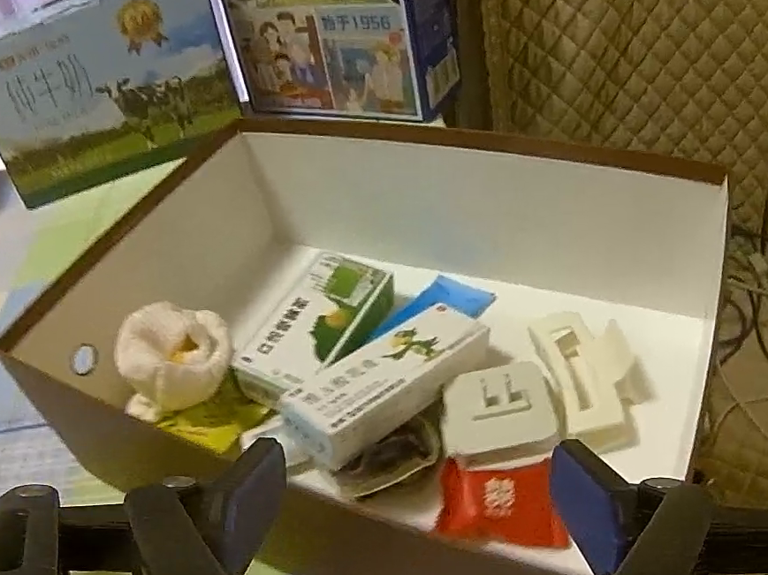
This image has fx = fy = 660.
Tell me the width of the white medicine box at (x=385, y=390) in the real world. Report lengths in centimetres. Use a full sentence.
From the image, the width of the white medicine box at (x=385, y=390) is estimated at 4.6 centimetres.
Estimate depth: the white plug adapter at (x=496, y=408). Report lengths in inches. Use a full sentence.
From the viewpoint of this photo, the white plug adapter at (x=496, y=408) is 13.5 inches away.
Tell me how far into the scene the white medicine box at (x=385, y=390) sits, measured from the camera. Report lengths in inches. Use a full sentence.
The distance between the lens and the white medicine box at (x=385, y=390) is 13.1 inches.
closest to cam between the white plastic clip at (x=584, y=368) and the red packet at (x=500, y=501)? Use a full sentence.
Comparing the white plastic clip at (x=584, y=368) and the red packet at (x=500, y=501), the smaller distance from the camera belongs to the red packet.
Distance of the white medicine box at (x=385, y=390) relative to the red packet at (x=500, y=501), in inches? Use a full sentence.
The actual distance between the red packet at (x=500, y=501) and the white medicine box at (x=385, y=390) is close to 3.1 inches.
